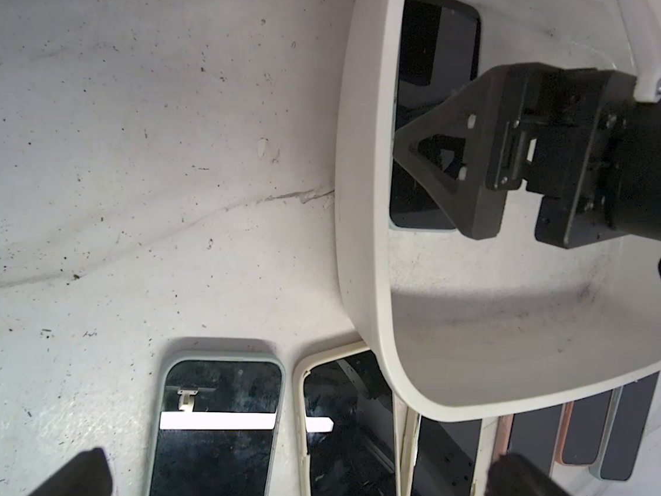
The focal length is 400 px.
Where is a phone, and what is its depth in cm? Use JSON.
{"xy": [217, 411], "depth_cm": 23.0}
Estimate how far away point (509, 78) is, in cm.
16.2
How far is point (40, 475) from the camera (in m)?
0.20
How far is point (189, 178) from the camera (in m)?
0.22
